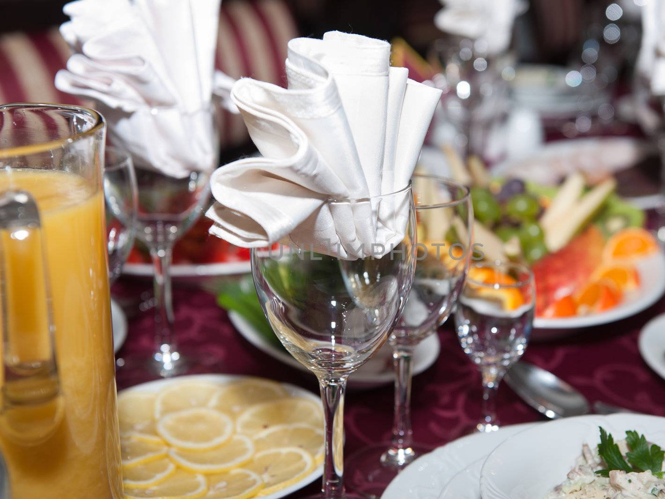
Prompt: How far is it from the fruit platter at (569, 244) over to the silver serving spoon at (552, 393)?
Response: Best guess: 0.283 m.

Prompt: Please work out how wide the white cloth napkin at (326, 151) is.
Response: I'd put it at 0.134 m.

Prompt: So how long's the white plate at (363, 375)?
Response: close to 0.151 m

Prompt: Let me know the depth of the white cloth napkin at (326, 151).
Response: It's about 0.641 m away.

